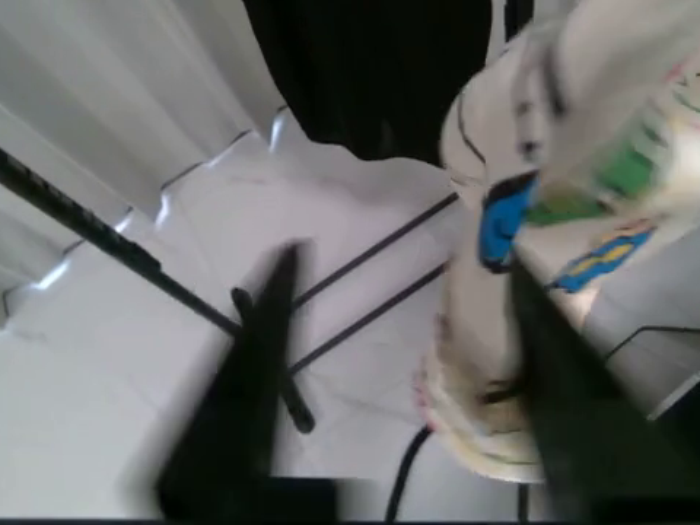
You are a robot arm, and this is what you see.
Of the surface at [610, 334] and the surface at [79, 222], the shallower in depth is the surface at [79, 222].
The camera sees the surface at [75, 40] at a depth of 103.3cm.
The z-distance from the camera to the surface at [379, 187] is 126.0cm.
